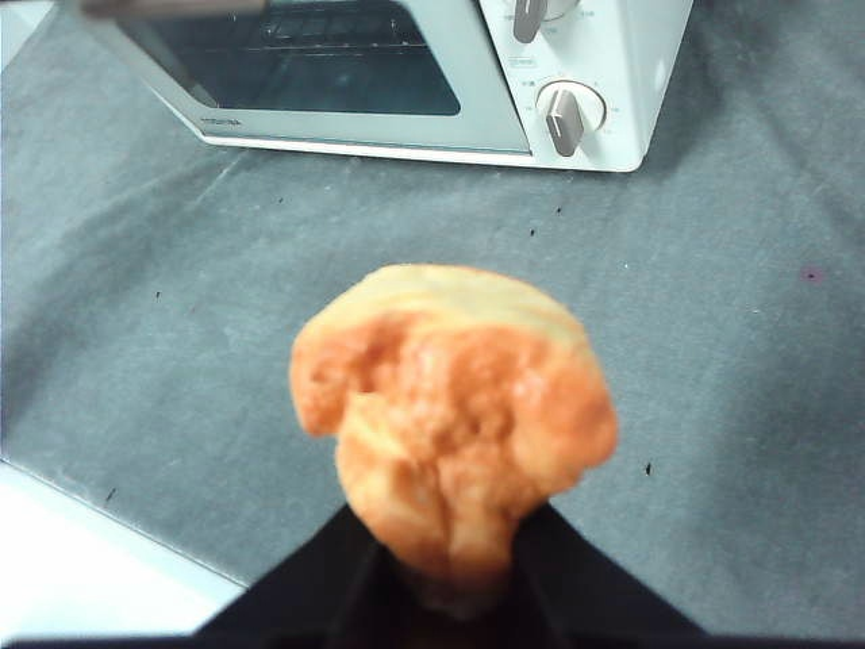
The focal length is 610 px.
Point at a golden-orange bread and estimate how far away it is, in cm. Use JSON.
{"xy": [453, 407], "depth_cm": 8.1}
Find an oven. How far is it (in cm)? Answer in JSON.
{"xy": [595, 69], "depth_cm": 29.4}
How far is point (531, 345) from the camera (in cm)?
8.4
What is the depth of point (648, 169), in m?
0.382
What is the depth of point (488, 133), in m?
0.371
